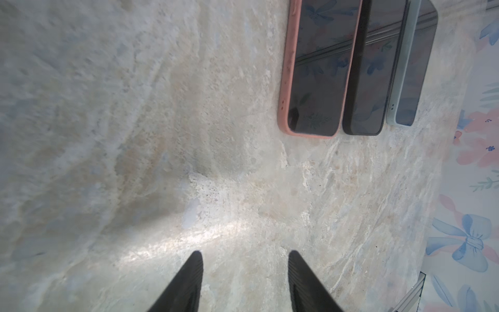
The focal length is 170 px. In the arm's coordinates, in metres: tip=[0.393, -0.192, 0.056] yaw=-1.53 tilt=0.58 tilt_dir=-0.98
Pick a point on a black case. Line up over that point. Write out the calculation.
Black case: at (358, 66)
Spot straight below the gripper: (214, 222)
Error right in the image ≈ 0.155 m
Error up in the image ≈ 0.123 m
Image right, in the arm's axes = (cos(yaw), sin(yaw)) = (cos(-1.53), sin(-1.53)) = (0.041, -0.999)
Image up, in the arm's axes = (-sin(yaw), cos(yaw)) = (0.999, 0.041)
Move = error right × image right + error up × image up = 0.155 × (0.041, -0.999) + 0.123 × (0.999, 0.041) = (0.129, -0.150) m
Goal = tip + move = (0.393, -0.192) + (0.129, -0.150) = (0.522, -0.342) m
Distance to move = √(0.129² + (-0.150)²) = 0.198 m
Already lined up (within 0.02 m)? 0.198 ≥ 0.02, so no
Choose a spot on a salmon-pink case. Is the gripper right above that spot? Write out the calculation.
Salmon-pink case: at (288, 67)
Spot straight below the gripper: (214, 222)
Error right in the image ≈ 0.059 m
Error up in the image ≈ 0.108 m
Image right, in the arm's axes = (cos(yaw), sin(yaw)) = (cos(-1.53), sin(-1.53)) = (0.041, -0.999)
Image up, in the arm's axes = (-sin(yaw), cos(yaw)) = (0.999, 0.041)
Move = error right × image right + error up × image up = 0.059 × (0.041, -0.999) + 0.108 × (0.999, 0.041) = (0.110, -0.055) m
Goal = tip + move = (0.393, -0.192) + (0.110, -0.055) = (0.503, -0.247) m
Distance to move = √(0.110² + (-0.055)²) = 0.123 m
Lined up (within 0.02 m)? 0.123 ≥ 0.02, so no
